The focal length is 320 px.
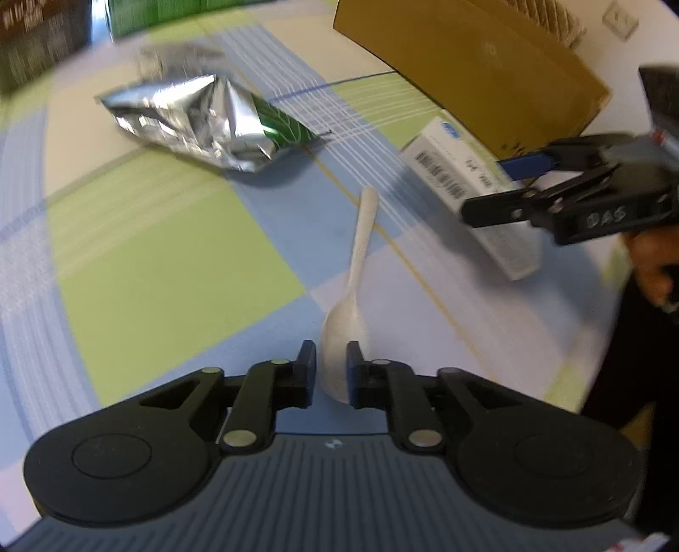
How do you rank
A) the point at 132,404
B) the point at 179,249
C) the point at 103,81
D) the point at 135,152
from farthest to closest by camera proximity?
1. the point at 103,81
2. the point at 135,152
3. the point at 179,249
4. the point at 132,404

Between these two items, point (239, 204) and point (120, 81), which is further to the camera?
point (120, 81)

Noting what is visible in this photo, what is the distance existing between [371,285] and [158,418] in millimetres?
156

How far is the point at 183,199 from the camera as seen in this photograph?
0.647 ft

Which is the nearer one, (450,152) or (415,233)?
(450,152)

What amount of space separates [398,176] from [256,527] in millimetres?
247

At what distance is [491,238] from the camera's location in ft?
0.622

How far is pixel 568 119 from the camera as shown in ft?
0.649

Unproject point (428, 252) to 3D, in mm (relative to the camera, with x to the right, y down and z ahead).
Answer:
(68, -14, 220)

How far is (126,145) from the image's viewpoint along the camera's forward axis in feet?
0.671

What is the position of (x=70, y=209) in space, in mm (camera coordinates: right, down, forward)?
(-197, -46, 174)

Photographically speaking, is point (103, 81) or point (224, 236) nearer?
point (224, 236)

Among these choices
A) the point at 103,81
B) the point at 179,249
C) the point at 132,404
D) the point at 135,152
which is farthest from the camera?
the point at 103,81

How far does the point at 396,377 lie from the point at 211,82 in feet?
0.739

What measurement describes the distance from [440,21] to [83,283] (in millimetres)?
379

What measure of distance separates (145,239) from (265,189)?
0.090 m

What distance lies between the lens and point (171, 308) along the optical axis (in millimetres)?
168

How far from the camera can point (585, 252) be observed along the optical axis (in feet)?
0.886

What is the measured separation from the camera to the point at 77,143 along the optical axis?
19.4 centimetres

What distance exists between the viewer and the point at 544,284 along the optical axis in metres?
0.236

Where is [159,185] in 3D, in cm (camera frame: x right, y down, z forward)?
(-12.4, -6.1, 19.8)

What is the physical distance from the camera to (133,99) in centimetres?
17.8

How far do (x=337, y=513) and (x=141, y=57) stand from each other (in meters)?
0.321
